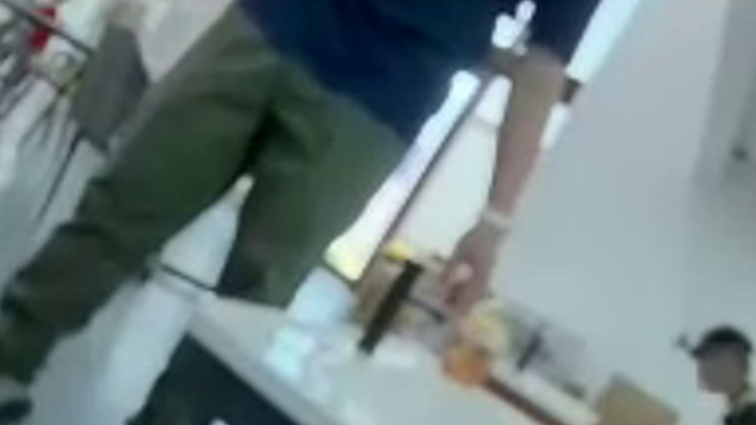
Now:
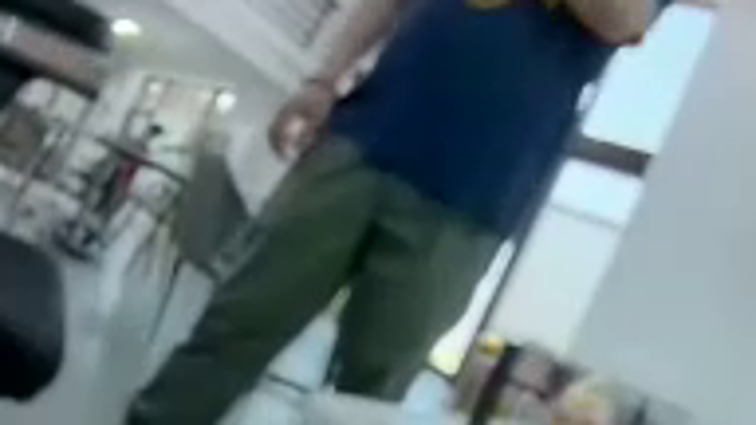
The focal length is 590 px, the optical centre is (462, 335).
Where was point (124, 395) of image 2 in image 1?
[1, 277]
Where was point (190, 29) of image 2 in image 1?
out of view
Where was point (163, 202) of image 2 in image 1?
[66, 73]
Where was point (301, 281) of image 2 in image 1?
[193, 168]
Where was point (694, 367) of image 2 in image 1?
[592, 299]
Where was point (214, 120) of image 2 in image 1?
out of view
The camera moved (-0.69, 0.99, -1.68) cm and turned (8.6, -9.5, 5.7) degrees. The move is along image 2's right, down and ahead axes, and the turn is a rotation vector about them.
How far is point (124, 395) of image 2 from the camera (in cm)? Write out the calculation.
Match in image 1: (1, 277)
Lens distortion: too large to triangulate
Estimated depth: about 158.8 cm
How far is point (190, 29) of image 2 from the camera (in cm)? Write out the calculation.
Match in image 1: out of view, so can't triangulate
Estimated depth: about 503.1 cm
